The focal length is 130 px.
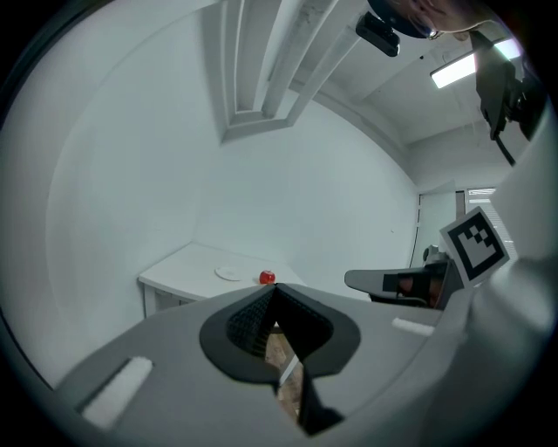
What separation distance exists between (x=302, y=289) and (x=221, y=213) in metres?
0.962

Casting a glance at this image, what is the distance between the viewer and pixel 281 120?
1040 mm

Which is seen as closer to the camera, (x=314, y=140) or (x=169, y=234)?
(x=169, y=234)

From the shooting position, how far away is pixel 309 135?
111.7cm

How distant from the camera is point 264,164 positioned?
39.89 inches

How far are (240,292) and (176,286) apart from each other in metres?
0.466

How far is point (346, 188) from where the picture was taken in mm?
1245

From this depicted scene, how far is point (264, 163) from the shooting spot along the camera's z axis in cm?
101.3

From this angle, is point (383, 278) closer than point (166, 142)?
Yes

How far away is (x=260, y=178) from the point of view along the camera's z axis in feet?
3.308

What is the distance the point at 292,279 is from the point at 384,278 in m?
0.756

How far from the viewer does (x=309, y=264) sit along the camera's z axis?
1149 millimetres

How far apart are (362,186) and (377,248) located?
808 millimetres

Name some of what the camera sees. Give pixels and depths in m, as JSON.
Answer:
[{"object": "plate", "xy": [229, 272], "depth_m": 0.631}, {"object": "apple", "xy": [267, 279], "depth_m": 0.616}]

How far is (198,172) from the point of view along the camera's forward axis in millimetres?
705

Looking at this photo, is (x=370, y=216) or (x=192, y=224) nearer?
(x=192, y=224)

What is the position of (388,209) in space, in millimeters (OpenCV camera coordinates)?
(1471, -169, 1470)

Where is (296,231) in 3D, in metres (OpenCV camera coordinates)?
(0.151, 0.079, 1.106)
